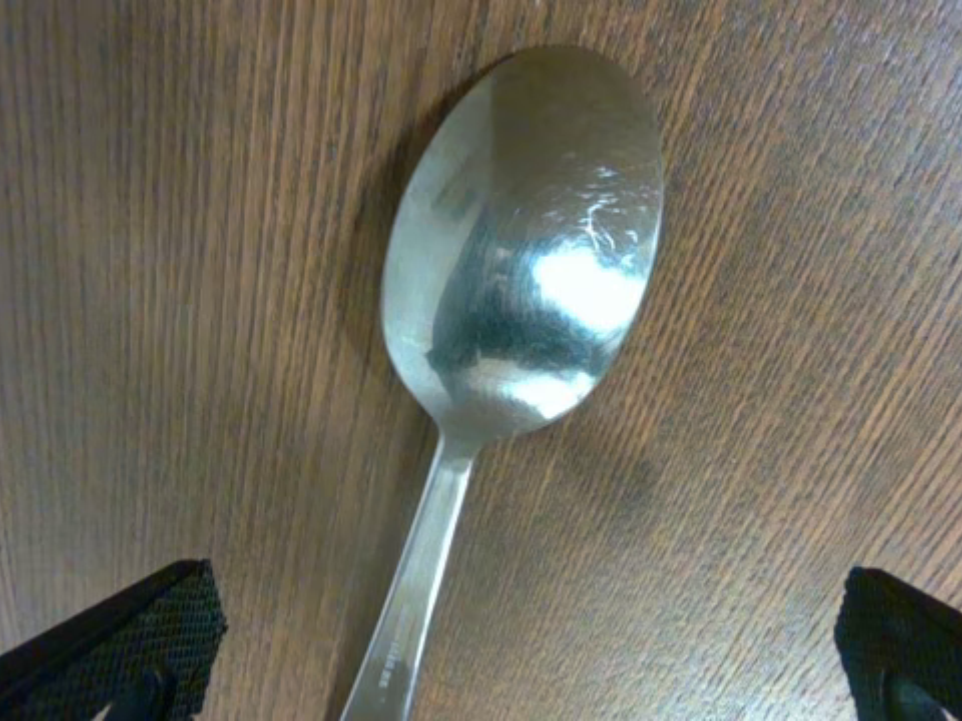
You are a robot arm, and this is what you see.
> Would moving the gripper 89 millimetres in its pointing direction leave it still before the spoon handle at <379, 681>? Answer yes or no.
No
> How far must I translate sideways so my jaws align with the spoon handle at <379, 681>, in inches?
Left 1.4 inches
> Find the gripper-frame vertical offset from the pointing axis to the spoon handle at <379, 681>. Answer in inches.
Down 2.7 inches
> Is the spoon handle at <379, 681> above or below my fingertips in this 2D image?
Below
